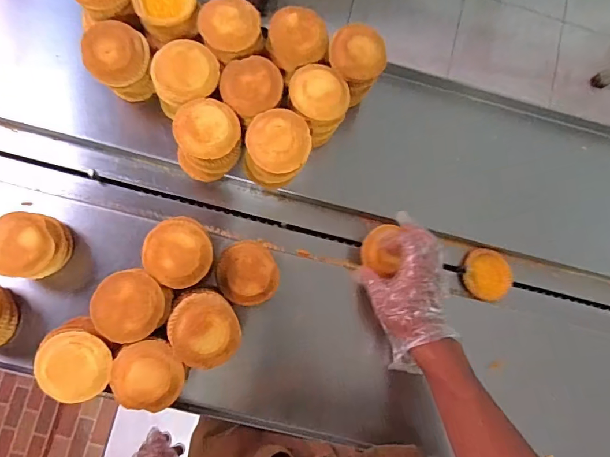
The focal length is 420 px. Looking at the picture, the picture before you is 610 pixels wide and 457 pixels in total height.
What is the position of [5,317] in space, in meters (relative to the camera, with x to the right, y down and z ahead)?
(-0.335, 0.100, 0.457)

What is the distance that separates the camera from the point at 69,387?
408 mm

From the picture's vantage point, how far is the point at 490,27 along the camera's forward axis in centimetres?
156.2

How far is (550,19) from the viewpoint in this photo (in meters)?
1.510

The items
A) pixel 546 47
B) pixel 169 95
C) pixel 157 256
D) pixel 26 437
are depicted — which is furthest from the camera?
pixel 546 47

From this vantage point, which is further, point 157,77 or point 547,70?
point 547,70

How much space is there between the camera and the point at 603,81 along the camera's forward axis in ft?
5.156

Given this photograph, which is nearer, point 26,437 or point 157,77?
point 157,77

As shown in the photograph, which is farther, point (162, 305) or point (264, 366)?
point (264, 366)

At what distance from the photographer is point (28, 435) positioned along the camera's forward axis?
4.313ft

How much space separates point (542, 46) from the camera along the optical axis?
1.545 metres

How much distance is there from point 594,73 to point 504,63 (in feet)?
1.028

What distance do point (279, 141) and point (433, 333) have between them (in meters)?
0.269

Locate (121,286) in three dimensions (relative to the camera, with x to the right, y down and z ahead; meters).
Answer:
(-0.188, 0.060, 0.423)

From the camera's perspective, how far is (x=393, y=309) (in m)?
0.478

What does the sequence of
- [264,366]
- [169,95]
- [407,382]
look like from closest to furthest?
[169,95], [407,382], [264,366]

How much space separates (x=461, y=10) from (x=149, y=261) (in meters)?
1.531

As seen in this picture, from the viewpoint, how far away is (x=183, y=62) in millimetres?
480

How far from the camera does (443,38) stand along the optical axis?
1.565m

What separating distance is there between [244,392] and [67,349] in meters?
0.546

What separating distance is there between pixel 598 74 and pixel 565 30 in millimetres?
205

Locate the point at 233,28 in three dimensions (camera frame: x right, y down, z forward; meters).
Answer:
(-0.083, -0.230, 0.490)

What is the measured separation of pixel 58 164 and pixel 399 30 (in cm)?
139.1
